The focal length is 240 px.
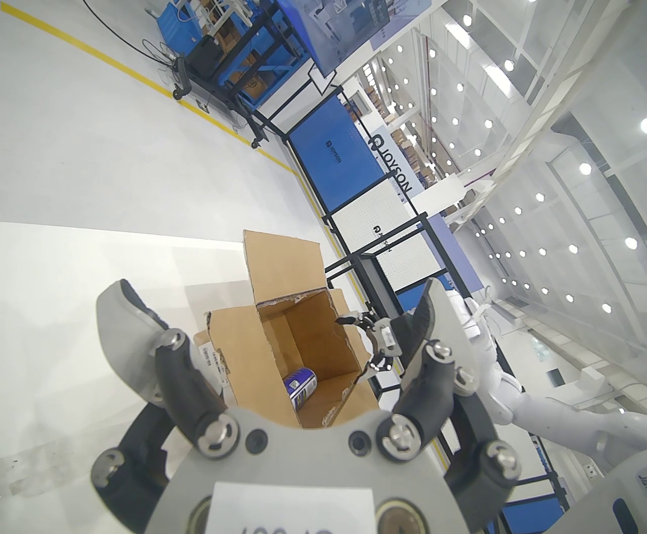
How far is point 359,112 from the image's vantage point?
11.877 feet

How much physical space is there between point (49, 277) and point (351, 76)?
4.196m

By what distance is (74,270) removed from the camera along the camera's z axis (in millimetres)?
330

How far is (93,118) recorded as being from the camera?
119.6cm

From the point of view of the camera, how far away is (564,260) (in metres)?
4.260

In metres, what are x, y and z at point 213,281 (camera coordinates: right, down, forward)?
(-0.217, 0.023, 0.547)

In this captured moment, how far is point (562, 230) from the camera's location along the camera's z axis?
4.044 metres

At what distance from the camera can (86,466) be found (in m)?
0.237

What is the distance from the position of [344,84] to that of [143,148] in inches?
129.51

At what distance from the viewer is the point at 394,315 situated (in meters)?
1.216

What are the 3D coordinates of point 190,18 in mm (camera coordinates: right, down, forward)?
(-1171, -2482, 2174)

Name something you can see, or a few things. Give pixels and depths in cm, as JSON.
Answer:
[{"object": "box", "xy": [283, 273], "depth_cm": 46.4}, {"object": "spray can", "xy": [299, 386], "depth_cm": 52.0}]

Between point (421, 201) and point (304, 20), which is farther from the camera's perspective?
point (421, 201)

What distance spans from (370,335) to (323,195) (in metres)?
3.337

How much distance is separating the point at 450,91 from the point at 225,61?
14.048 ft

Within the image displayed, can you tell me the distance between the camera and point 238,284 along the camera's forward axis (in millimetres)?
613

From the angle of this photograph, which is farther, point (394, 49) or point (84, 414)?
point (394, 49)

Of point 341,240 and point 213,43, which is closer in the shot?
point 213,43
